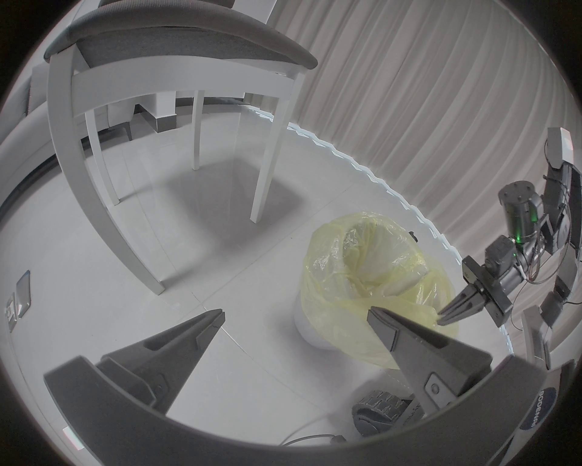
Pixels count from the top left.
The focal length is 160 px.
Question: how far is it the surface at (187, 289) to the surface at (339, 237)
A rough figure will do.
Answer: ~34 centimetres

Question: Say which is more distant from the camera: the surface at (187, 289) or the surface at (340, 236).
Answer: the surface at (187, 289)

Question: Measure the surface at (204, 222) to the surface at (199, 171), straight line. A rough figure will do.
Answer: ~29 centimetres

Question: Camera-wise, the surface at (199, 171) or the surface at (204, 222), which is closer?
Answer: the surface at (204, 222)

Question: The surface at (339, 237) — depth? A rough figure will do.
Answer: ~20 centimetres

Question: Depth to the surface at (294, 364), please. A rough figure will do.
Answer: ~28 centimetres

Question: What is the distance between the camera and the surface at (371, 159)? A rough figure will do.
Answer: ~122 centimetres

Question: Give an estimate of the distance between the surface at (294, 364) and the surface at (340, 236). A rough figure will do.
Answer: ~30 centimetres

